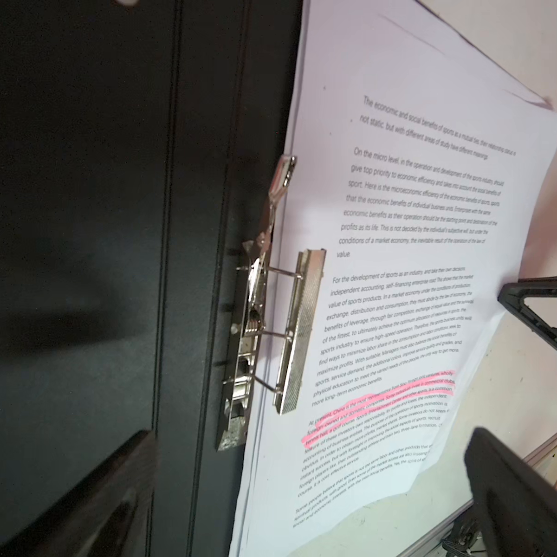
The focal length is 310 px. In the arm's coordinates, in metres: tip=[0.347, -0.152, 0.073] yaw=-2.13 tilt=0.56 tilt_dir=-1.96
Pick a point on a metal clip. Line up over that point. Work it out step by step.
Metal clip: pixel (302, 327)
Where the gripper would land: (236, 355)
Gap right in the image ≈ 0.021 m
Gap up in the image ≈ 0.017 m
Image right, in the arm's axes = (cos(yaw), sin(yaw)) = (cos(-2.13), sin(-2.13)) = (-0.531, -0.848)
Image up, in the arm's axes = (-sin(yaw), cos(yaw)) = (0.848, -0.531)
Move = gap right × image right + gap up × image up = 0.021 × (-0.531, -0.848) + 0.017 × (0.848, -0.531) = (0.003, -0.027) m
Goal = tip + move = (0.347, -0.152) + (0.003, -0.027) = (0.350, -0.179) m
Length of the move = √(0.003² + (-0.027)²) = 0.027 m
Lined up already (within 0.02 m)? 0.027 ≥ 0.02, so no
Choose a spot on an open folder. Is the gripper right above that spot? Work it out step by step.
Open folder: pixel (2, 241)
Where the gripper would land: (236, 355)
Gap right in the image ≈ -0.063 m
Gap up in the image ≈ 0.057 m
Image right, in the arm's axes = (cos(yaw), sin(yaw)) = (cos(-2.13), sin(-2.13)) = (-0.531, -0.848)
Image up, in the arm's axes = (-sin(yaw), cos(yaw)) = (0.848, -0.531)
Move = gap right × image right + gap up × image up = -0.063 × (-0.531, -0.848) + 0.057 × (0.848, -0.531) = (0.082, 0.023) m
Goal = tip + move = (0.347, -0.152) + (0.082, 0.023) = (0.429, -0.129) m
Length of the move = √(0.082² + 0.023²) = 0.085 m
Lined up (within 0.02 m)? 0.085 ≥ 0.02, so no
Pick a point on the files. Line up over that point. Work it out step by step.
Files: pixel (388, 290)
Where the gripper would land: (236, 355)
Gap right in the image ≈ 0.097 m
Gap up in the image ≈ 0.005 m
Image right, in the arm's axes = (cos(yaw), sin(yaw)) = (cos(-2.13), sin(-2.13)) = (-0.531, -0.848)
Image up, in the arm's axes = (-sin(yaw), cos(yaw)) = (0.848, -0.531)
Move = gap right × image right + gap up × image up = 0.097 × (-0.531, -0.848) + 0.005 × (0.848, -0.531) = (-0.047, -0.085) m
Goal = tip + move = (0.347, -0.152) + (-0.047, -0.085) = (0.300, -0.237) m
Length of the move = √((-0.047)² + (-0.085)²) = 0.097 m
Lined up already (within 0.02 m)? 0.097 ≥ 0.02, so no
